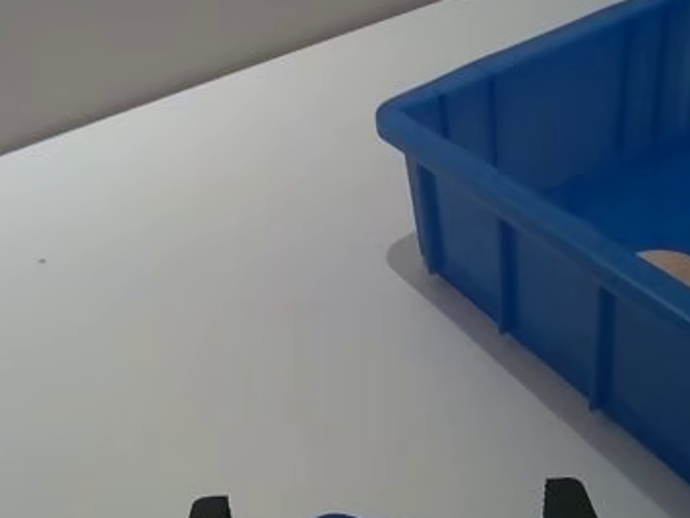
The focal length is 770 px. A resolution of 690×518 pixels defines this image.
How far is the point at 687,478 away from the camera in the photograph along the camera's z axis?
0.741ft

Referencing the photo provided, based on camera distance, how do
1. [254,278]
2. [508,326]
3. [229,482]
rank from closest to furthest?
[229,482]
[508,326]
[254,278]

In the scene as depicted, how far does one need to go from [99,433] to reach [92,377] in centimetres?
3.2

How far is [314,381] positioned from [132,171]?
206 millimetres

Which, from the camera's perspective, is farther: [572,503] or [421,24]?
[421,24]

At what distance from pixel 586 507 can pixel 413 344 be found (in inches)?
5.00

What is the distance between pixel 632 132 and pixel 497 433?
0.178 metres

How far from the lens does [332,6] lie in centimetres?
54.3

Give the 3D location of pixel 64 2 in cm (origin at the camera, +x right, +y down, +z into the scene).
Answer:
(-17.0, -15.5, 46.0)

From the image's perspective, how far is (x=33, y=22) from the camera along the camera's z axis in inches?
18.01

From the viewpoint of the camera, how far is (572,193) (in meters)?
0.343

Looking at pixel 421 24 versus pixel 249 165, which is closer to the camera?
pixel 249 165

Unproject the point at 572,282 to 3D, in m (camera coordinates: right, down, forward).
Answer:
(0.069, 0.007, 0.231)

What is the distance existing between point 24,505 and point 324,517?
0.119 meters

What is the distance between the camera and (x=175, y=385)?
29.8cm

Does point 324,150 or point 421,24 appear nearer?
point 324,150

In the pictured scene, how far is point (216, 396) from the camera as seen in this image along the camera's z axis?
28.9cm

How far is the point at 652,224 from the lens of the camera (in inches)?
12.55

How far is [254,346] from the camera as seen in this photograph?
0.308 m

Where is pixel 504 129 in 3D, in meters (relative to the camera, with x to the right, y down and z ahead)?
(0.066, -0.054, 0.317)

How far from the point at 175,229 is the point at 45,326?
78mm

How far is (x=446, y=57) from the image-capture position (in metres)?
0.479

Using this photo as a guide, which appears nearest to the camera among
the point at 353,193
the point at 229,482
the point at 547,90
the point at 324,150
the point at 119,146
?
the point at 229,482
